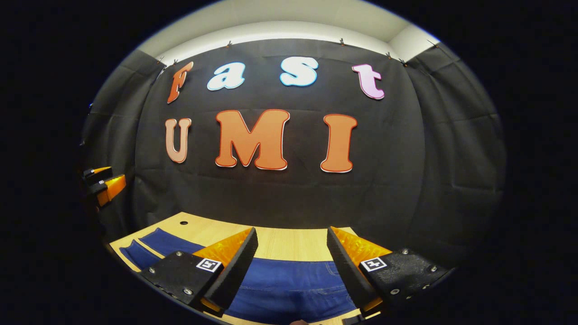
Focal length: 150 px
what's the real distance the surface at column 397, row 116 to the surface at column 325, row 243
Use a full sentence.
Between the surface at column 397, row 116 and the surface at column 325, row 243, the distance is 782 mm.
The surface at column 402, row 116 to the surface at column 407, row 166, how far? Use a full sentence.
Going straight from the surface at column 402, row 116 to the surface at column 407, row 166 covers 300 mm.
what is distance of the surface at column 402, row 116 to the camera
Use a full sentence.
The camera is separated from the surface at column 402, row 116 by 517 mm.
Give the 3D distance separating the surface at column 232, row 160 and the surface at column 211, row 70. Use a full sentence.
In the real scene, the surface at column 232, row 160 and the surface at column 211, row 70 are separated by 567 mm, point to point.
Depth estimate for the surface at column 351, row 95, please. Use a full sentence.
The camera sees the surface at column 351, row 95 at a depth of 514 mm.
